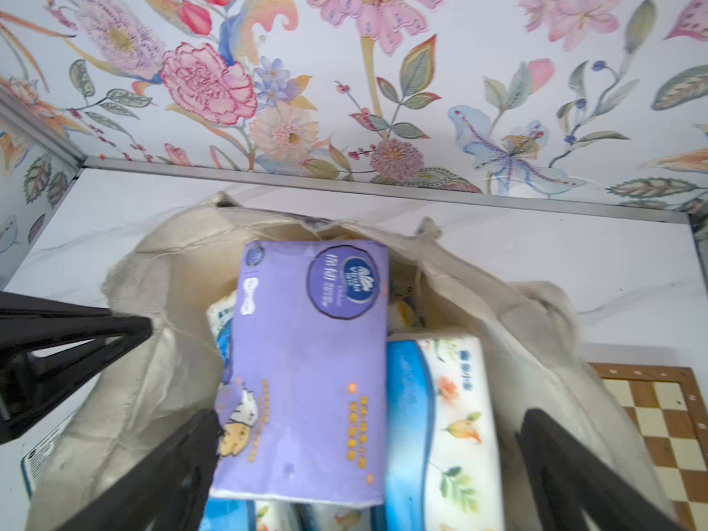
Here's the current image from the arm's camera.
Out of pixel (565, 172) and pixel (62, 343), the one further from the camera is pixel (565, 172).
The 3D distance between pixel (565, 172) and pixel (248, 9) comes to 48.2 centimetres.
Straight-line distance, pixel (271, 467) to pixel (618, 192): 57.7 centimetres.
